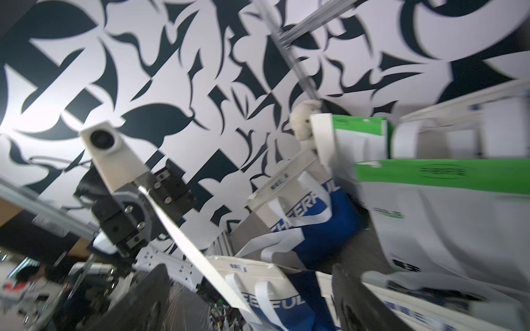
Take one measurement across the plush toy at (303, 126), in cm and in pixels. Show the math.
Physical size: about 15.1 cm
Edge pixels: (301, 143), (307, 100)
Size in pixels = sqrt((307 - 301)^2 + (143 - 100)^2) = 43 px
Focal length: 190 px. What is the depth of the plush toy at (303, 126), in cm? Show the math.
Depth = focal length * physical size / size in pixels = 190 * 15.1 / 43 = 66.7 cm
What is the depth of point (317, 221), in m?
0.437
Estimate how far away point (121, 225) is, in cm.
21.1
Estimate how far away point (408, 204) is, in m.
0.242
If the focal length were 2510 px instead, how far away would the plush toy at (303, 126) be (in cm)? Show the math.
Depth = focal length * physical size / size in pixels = 2510 * 15.1 / 43 = 881.4 cm
